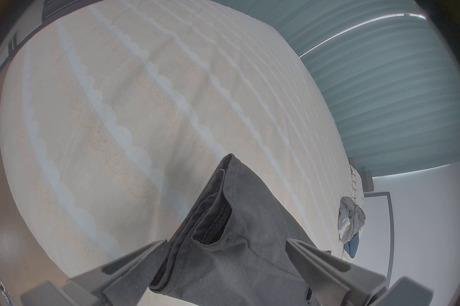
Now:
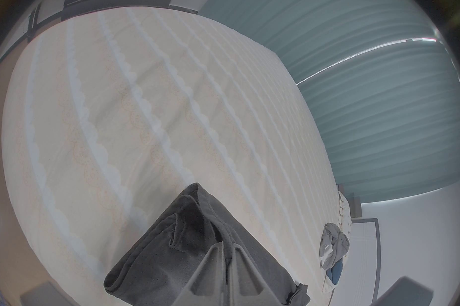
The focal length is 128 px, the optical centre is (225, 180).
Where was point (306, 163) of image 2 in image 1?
[320, 136]
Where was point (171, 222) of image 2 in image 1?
[213, 201]
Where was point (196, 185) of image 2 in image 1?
[231, 156]
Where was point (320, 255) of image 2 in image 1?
[339, 228]
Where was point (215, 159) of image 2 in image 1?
[244, 133]
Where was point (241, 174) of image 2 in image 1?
[269, 147]
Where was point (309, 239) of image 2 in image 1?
[329, 212]
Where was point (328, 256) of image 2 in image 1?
[346, 229]
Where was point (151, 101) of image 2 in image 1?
[169, 77]
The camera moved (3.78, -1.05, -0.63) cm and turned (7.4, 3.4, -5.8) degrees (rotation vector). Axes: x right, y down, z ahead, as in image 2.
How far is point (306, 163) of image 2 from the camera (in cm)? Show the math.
In image 1: (320, 136)
Lens distortion: too large to triangulate
Depth ≈ 47.3 cm
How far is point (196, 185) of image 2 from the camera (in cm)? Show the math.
In image 1: (231, 156)
Lens distortion: small
Without the rotation = (231, 156) rotated by (-7.4, -3.4, 5.8) degrees = (225, 173)
Parallax in x = 225 - 196 = 29 px
Pixels from centre = 225 - 225 = 0 px
Depth = (focal length * move right - pixels from centre * move ahead) / parallax = (128 * 3.78 - 0 * (-0.63)) / 29 = (483.84 - 0) / 29 = 483.84 / 29 = 16.7 cm
